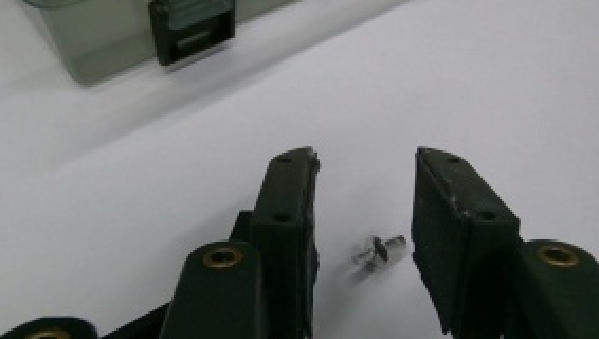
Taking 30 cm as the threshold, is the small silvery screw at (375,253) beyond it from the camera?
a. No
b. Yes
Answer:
a
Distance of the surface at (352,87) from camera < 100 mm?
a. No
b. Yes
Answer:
a
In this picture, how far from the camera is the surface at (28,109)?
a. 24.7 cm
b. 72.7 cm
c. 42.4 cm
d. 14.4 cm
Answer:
d
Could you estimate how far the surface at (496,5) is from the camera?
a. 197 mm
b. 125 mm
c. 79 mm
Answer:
a
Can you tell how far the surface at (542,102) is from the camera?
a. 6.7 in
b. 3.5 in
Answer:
a
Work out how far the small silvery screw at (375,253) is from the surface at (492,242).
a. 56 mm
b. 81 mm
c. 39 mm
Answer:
a
